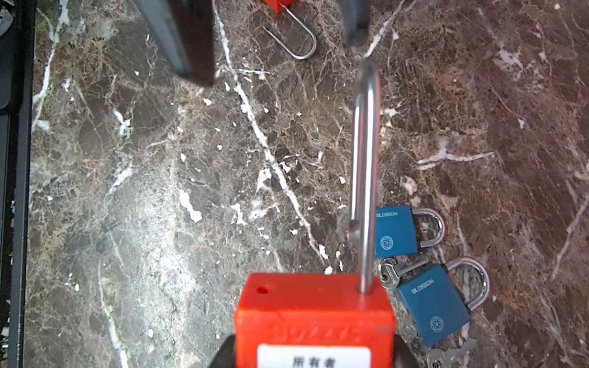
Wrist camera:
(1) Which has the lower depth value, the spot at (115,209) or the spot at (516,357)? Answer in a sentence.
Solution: Pretty sure it's the spot at (516,357).
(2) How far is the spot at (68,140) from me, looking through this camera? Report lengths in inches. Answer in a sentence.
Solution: I'd estimate 12.1 inches.
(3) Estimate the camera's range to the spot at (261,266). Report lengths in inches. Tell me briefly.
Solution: 10.8 inches from the camera.
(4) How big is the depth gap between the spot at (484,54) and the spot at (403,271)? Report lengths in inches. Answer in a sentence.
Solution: The spot at (484,54) is farther by 1.8 inches.
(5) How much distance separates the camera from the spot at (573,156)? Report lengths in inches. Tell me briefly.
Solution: Looks like 11.1 inches.
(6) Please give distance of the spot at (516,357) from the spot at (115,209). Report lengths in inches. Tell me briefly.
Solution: Straight line: 13.6 inches.
